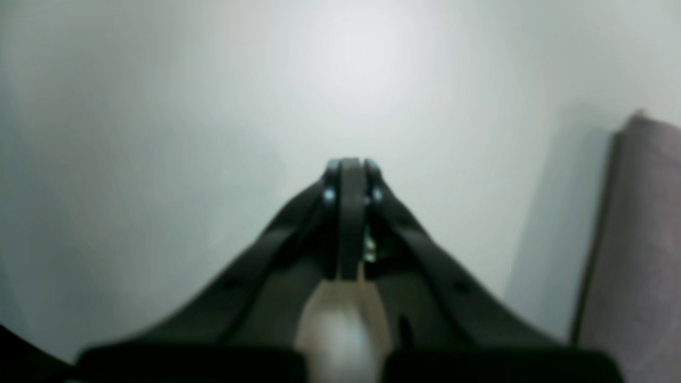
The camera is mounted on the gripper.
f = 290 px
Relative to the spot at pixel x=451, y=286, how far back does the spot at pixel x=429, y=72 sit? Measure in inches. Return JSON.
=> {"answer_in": 2.9}
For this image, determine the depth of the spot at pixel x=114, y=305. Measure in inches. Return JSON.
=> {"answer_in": 6.0}
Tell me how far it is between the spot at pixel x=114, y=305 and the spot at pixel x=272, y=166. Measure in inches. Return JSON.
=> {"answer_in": 4.5}
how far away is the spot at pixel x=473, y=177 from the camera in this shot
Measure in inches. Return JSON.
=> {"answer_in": 5.4}
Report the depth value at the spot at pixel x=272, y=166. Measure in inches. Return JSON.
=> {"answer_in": 5.7}
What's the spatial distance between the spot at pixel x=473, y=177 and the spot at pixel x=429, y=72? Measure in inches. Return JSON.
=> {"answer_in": 2.1}
